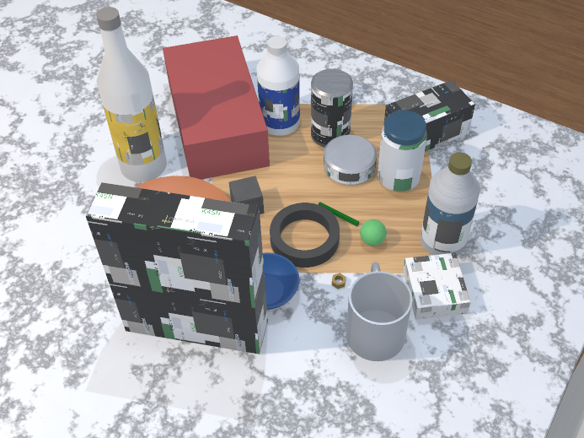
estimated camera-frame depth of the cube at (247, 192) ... 4ft
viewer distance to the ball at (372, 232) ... 4ft
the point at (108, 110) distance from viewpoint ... 4ft
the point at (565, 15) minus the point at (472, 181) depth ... 5ft
